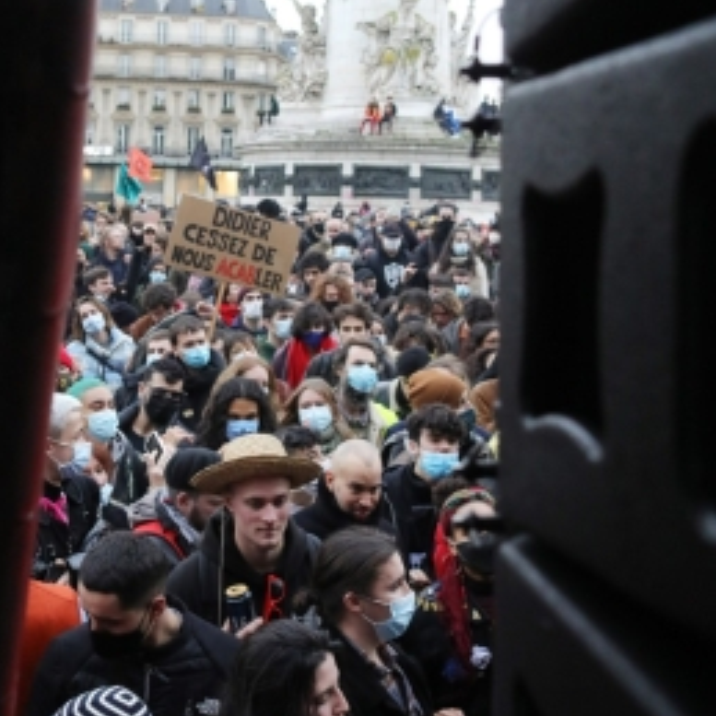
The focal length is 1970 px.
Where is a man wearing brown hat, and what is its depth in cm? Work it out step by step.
Location: (250, 534)
Endpoints: (225, 623), (272, 435)
Apparent span = √((272 − 225)² + (623 − 435)²) = 194 px
True span ≈ 48.9 cm
Depth = focal length × true span / apparent span = 1970 × 48.9 / 194 = 496.6 cm
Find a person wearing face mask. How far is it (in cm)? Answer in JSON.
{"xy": [382, 673], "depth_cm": 427.1}
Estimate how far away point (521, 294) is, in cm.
230.1
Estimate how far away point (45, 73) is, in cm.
243.0
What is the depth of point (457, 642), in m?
4.71
